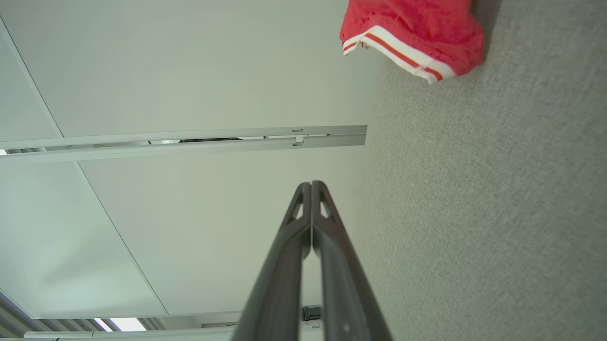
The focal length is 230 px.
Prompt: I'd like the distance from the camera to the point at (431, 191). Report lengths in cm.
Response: 21.5 cm

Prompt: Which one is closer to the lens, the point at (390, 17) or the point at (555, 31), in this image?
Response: the point at (555, 31)

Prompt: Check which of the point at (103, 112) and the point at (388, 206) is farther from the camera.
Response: the point at (103, 112)

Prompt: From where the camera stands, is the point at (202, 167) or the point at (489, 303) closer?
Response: the point at (489, 303)

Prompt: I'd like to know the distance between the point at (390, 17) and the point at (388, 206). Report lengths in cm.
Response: 22.2 cm

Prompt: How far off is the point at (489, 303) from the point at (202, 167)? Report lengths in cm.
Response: 84.4 cm

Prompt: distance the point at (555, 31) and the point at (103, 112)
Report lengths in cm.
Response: 97.7 cm

